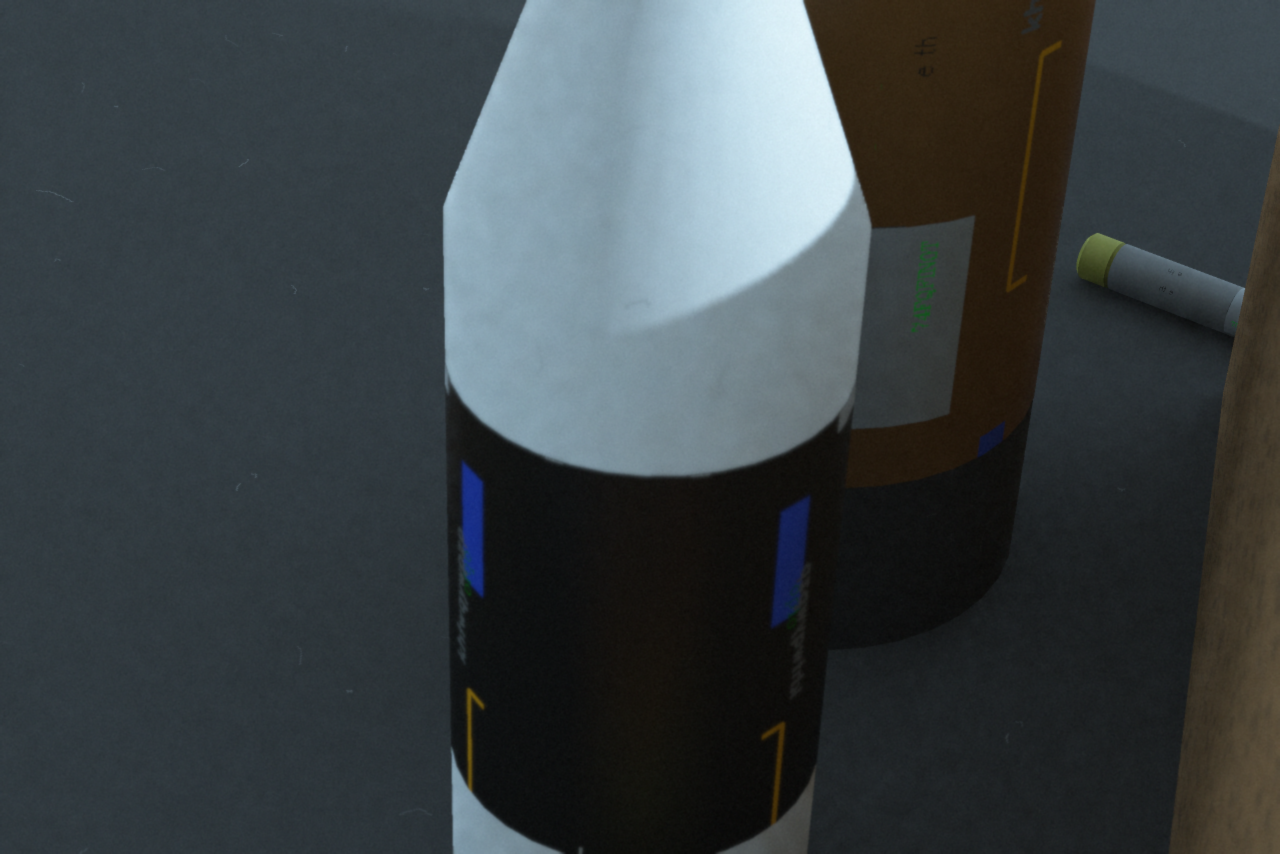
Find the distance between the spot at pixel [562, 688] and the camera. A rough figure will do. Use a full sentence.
The camera is separated from the spot at pixel [562, 688] by 14 inches.
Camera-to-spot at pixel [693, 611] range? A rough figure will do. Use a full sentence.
The spot at pixel [693, 611] lies at roughly 14 inches from the camera.
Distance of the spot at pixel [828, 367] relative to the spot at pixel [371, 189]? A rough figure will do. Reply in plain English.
Straight-line distance, the spot at pixel [371, 189] to the spot at pixel [828, 367]: 12 inches.
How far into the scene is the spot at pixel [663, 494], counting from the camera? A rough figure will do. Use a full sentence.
The spot at pixel [663, 494] has a depth from the camera of 13 inches.
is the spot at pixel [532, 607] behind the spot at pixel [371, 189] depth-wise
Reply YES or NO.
NO
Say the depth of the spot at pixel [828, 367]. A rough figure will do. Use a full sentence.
The camera sees the spot at pixel [828, 367] at a depth of 13 inches.
